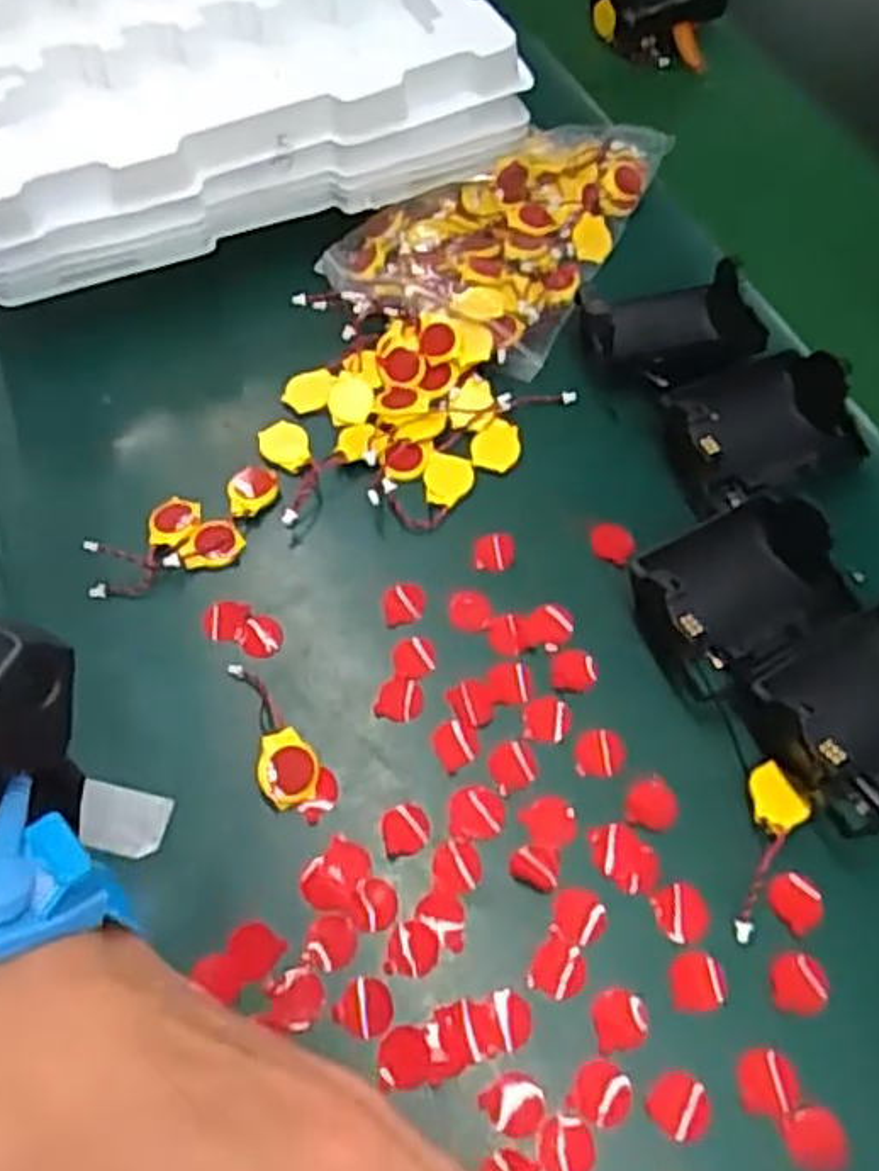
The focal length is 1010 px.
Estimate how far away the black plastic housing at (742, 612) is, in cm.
35.6
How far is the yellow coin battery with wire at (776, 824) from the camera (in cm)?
31.7
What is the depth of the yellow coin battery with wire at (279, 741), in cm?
34.4
